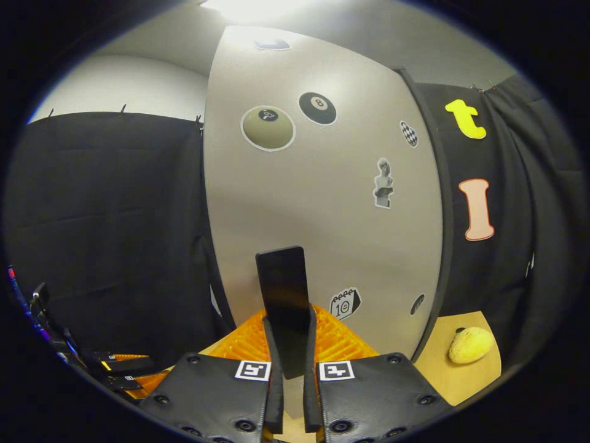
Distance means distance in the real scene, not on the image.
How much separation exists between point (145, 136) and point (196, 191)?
50.4 centimetres

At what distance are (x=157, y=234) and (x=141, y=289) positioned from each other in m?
0.33

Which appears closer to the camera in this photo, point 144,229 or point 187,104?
point 144,229

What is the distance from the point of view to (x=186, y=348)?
794mm

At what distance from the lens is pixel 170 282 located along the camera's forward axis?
32.78 inches

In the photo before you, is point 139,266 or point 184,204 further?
point 184,204

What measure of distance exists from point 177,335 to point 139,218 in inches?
29.60

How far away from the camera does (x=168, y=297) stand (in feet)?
2.63

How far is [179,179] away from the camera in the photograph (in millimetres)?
948

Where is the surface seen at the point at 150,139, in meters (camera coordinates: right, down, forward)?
(-0.794, -0.521, 0.772)

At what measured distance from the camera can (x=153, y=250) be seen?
0.79 metres

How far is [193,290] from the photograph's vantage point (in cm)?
93.8

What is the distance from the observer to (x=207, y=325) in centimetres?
95.7

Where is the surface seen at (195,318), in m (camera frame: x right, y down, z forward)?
(-0.581, 0.635, 0.904)

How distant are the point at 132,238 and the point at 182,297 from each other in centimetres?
45.0

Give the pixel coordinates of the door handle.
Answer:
(281,288)

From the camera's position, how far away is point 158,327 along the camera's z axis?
707mm
